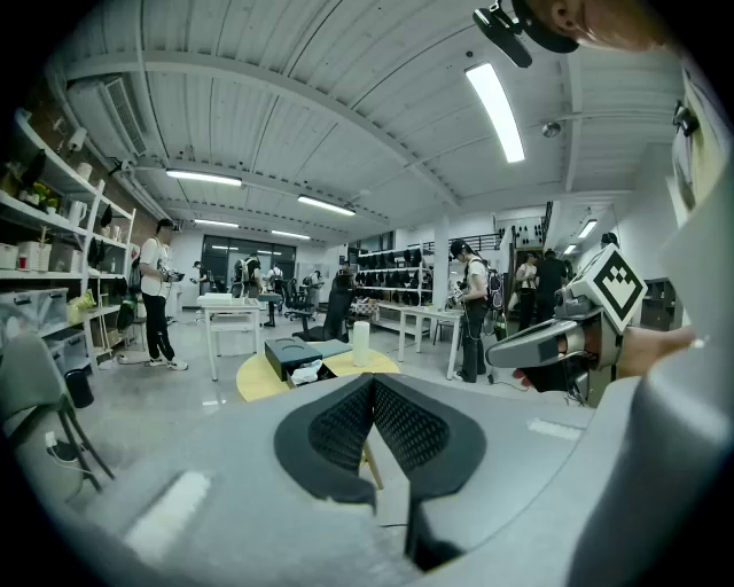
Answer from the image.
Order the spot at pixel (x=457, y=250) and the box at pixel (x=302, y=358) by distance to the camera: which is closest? box at pixel (x=302, y=358)
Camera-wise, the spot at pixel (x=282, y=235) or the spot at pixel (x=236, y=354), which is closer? spot at pixel (x=236, y=354)
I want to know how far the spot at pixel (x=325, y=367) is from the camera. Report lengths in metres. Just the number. 0.53
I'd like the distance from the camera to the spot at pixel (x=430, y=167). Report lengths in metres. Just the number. 2.30
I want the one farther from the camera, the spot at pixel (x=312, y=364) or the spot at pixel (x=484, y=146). spot at pixel (x=484, y=146)
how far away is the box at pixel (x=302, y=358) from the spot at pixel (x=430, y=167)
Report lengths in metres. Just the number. 3.03
